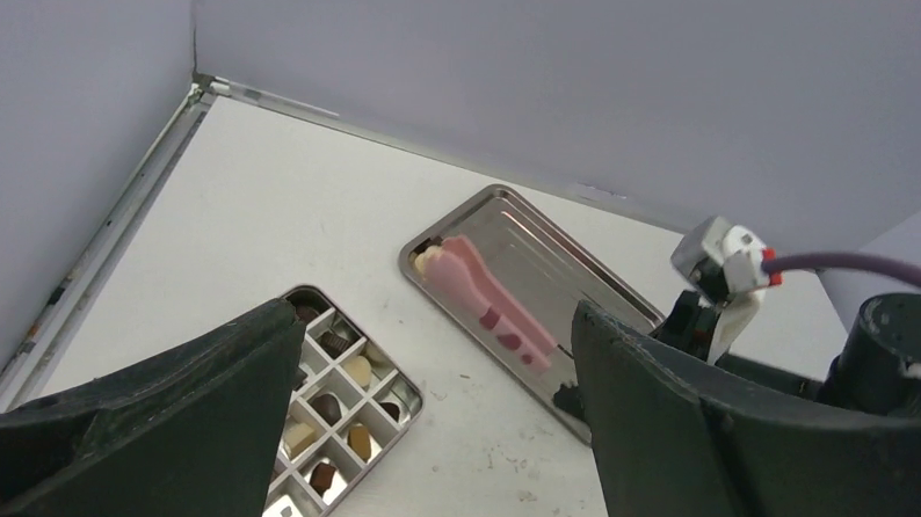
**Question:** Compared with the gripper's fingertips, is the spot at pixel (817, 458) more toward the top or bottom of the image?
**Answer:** The spot at pixel (817, 458) is nearer the bottom of the image than the gripper's fingertips.

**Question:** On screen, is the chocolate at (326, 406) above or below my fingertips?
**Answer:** The chocolate at (326, 406) appears below the fingertips in the camera image.

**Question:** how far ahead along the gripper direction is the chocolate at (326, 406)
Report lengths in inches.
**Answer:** About 4.1 inches, forward only.

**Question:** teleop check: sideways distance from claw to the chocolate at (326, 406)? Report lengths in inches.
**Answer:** Probably 4.4 inches left.

